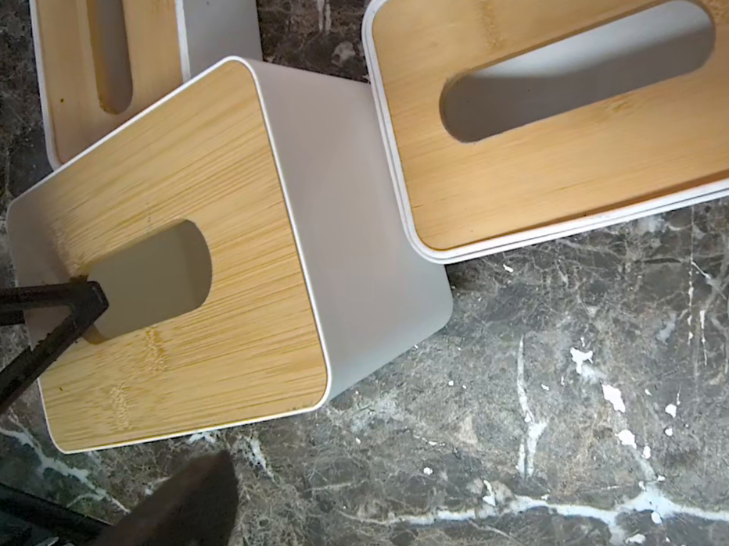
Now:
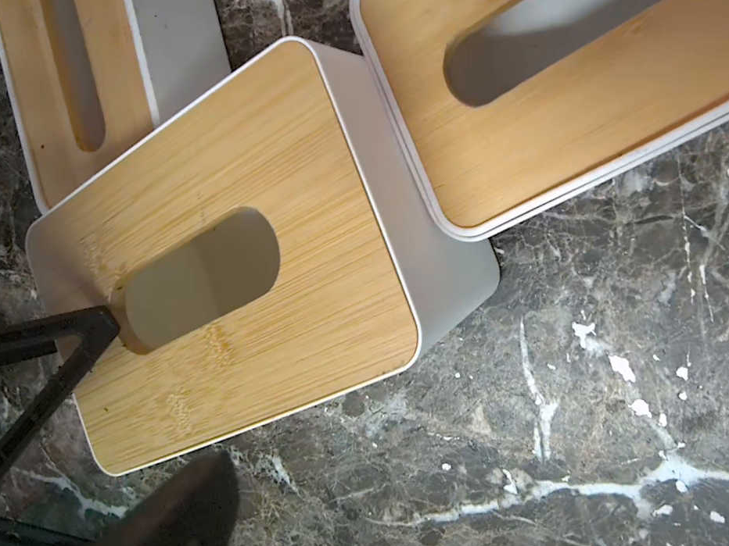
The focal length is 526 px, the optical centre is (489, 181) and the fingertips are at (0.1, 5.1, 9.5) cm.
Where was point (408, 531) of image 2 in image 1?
[381, 529]
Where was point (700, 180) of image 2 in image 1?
[711, 231]
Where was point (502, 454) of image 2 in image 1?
[485, 465]
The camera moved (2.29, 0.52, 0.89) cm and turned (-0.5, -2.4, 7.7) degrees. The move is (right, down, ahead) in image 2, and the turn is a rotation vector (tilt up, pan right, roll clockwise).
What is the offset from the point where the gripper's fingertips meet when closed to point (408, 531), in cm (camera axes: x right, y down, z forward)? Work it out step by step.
Match in image 1: (381, 529)
Lens distortion: small, but non-square pixels can throw off triangulation
Depth by eye ~ 31.6 cm
Right of the camera ~ -4.8 cm
Down from the camera ~ 19.6 cm
From the fingertips = (right, down, depth) - fingertips = (-4.8, 19.6, 31.6) - (0.1, 5.1, 9.5) = (-4.9, 14.5, 22.1) cm
Would the fingertips close on that exact spot? no
